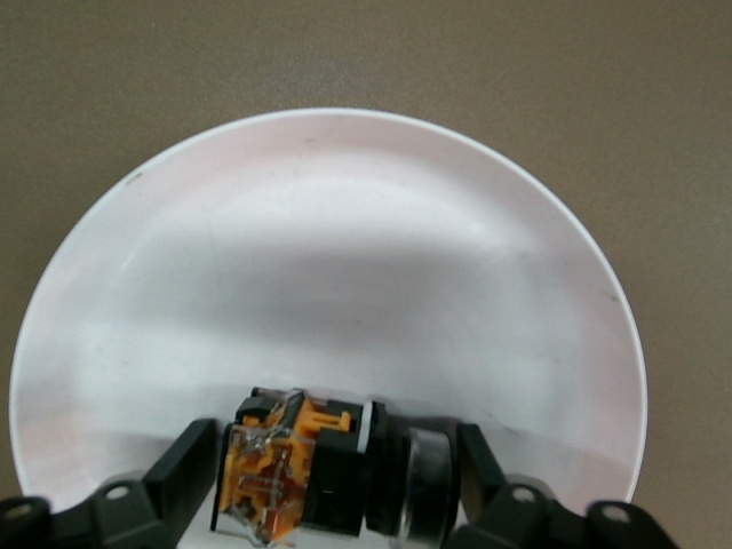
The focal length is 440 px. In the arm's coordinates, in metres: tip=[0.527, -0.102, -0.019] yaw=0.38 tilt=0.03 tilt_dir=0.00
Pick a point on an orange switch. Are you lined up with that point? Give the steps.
Orange switch: at (310, 476)
Spot straight below the gripper: (339, 437)
Offset right in the image: about -0.006 m
Offset up in the image: about 0.012 m (as if seen from straight overhead; perspective puts the point's pixel below the landing spot)
Image right, in the arm's axes = (cos(yaw), sin(yaw)) = (cos(0.38), sin(0.38)) = (0.929, 0.371)
Image up, in the arm's axes = (-sin(yaw), cos(yaw)) = (-0.371, 0.929)
Move = offset right * image right + offset up * image up = -0.006 * (0.929, 0.371) + 0.012 * (-0.371, 0.929) = (-0.010, 0.009) m
Goal = tip + move = (0.527, -0.102) + (-0.010, 0.009) = (0.517, -0.093) m
Distance to move = sqrt((-0.010)^2 + 0.009^2) = 0.013 m
Lined up (within 0.02 m)? 0.013 < 0.02, so yes
